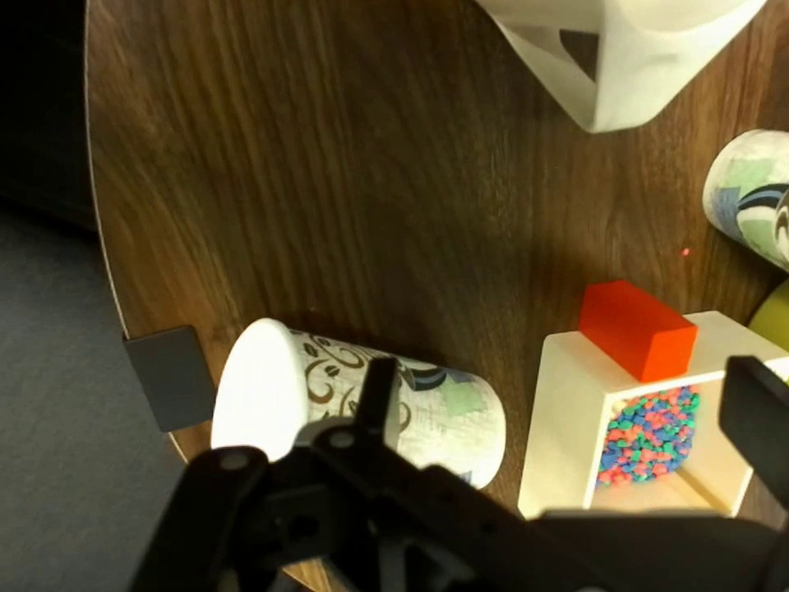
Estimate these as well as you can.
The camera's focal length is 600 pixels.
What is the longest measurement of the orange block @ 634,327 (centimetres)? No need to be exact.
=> Approximately 7 cm.
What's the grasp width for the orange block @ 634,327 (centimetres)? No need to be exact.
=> Approximately 4 cm.
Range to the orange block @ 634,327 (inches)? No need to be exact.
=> Approximately 12 in.
